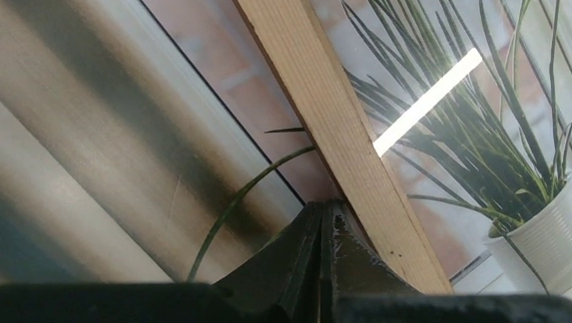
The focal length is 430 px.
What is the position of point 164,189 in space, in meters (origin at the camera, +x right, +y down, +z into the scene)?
(-0.038, 0.009, 0.144)

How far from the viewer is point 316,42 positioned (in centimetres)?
12.4

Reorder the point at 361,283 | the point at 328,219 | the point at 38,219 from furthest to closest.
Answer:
the point at 38,219 → the point at 328,219 → the point at 361,283

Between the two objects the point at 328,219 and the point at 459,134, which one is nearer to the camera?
the point at 328,219

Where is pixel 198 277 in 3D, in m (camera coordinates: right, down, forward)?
(-0.029, 0.039, 0.154)

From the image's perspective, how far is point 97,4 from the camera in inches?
4.97

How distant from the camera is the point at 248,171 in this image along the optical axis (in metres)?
0.14

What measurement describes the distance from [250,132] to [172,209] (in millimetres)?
36

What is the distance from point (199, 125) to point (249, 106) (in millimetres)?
17

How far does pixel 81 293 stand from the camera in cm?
3.6

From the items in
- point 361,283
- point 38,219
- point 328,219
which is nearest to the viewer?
point 361,283

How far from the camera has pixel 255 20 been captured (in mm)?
119

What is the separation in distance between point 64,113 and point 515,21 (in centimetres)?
15.1

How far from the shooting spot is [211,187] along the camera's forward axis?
145 mm

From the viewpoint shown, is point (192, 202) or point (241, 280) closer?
point (241, 280)

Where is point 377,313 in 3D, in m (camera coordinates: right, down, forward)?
(0.007, 0.011, 0.032)

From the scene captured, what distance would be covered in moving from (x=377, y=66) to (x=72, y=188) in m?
0.10

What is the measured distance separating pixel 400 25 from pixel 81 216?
118 mm

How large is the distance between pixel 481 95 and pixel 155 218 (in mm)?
121

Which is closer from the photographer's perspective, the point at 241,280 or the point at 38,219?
the point at 241,280

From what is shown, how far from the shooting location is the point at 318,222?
0.389 feet

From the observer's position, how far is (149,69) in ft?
0.43

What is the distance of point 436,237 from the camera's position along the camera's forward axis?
6.38 inches
